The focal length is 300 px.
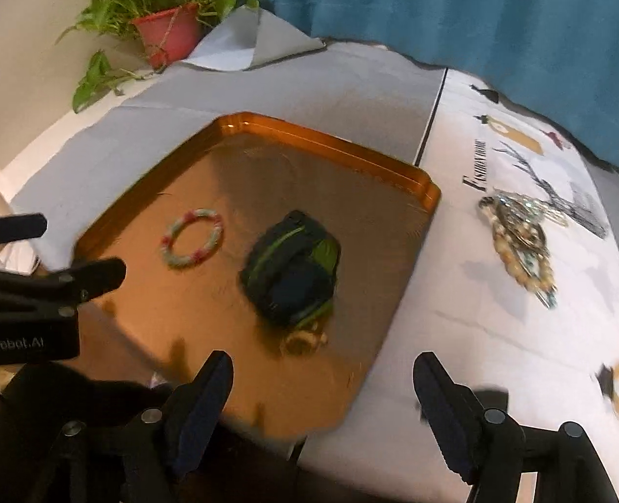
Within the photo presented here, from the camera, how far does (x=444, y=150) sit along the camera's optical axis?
0.317 meters

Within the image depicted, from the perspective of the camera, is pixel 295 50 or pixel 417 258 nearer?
pixel 417 258

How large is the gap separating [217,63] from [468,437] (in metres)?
0.628

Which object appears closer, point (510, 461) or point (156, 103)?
point (510, 461)

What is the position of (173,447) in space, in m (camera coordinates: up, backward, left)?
(-0.049, -0.059, 0.036)

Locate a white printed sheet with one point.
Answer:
(539, 323)

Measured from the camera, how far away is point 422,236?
0.231 m

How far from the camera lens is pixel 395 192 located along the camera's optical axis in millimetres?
264

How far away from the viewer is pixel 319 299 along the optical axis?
18.0 centimetres

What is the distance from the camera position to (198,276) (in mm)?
206

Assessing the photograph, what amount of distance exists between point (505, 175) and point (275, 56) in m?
0.445

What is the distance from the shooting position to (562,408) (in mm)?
139

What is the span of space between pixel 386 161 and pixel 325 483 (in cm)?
26.5

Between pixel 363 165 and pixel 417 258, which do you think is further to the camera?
pixel 363 165

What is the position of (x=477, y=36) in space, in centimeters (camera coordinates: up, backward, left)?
(44.7, -42.3, -33.2)

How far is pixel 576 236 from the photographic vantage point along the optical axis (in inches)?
9.77

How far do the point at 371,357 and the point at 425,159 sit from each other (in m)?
0.229

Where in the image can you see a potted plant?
(164,7)

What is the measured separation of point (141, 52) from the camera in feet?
1.771
